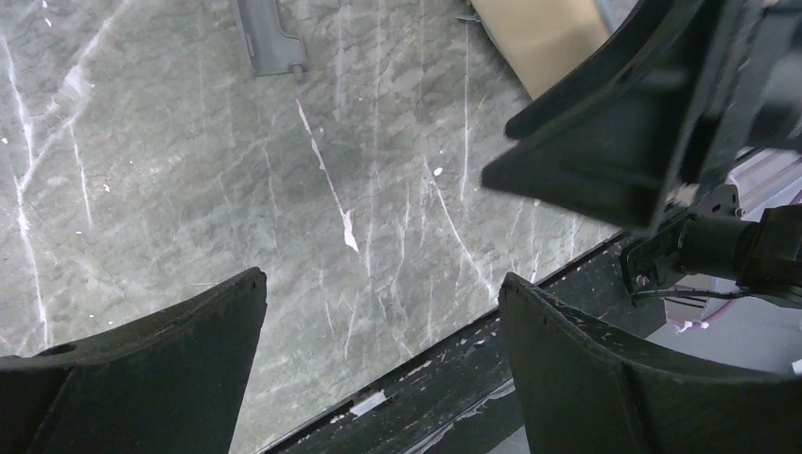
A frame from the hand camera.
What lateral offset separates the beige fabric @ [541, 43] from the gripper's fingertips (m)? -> 0.108 to the right
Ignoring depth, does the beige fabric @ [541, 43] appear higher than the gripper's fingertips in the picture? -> yes
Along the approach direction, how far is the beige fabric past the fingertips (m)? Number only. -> 0.216
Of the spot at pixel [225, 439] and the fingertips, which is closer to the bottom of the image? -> the spot at pixel [225, 439]
